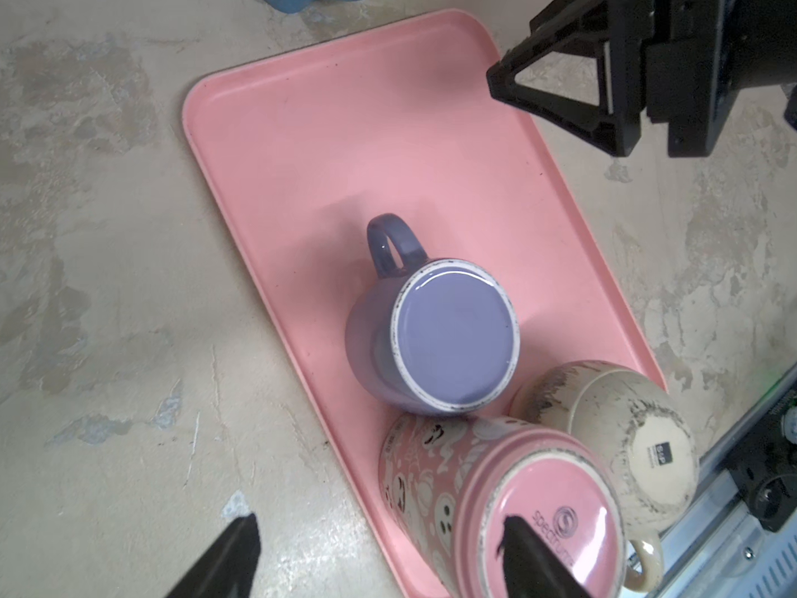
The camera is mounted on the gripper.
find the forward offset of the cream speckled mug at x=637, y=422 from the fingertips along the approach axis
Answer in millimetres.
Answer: The cream speckled mug at x=637, y=422 is 94 millimetres ahead.
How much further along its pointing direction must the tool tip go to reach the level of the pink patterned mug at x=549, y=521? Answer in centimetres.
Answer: Around 3.9 centimetres forward.
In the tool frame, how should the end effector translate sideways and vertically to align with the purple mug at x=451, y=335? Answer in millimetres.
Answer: Go 40 millimetres right and 21 millimetres down.
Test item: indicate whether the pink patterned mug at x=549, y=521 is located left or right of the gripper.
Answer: Looks like right.
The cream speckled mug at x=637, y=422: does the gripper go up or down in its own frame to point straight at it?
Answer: Shift down.
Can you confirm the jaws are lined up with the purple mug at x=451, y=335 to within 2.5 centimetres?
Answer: No
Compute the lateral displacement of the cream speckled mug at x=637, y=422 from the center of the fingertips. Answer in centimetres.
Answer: That's 14.7 centimetres right.
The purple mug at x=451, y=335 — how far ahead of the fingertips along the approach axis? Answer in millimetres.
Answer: That'd be 103 millimetres.
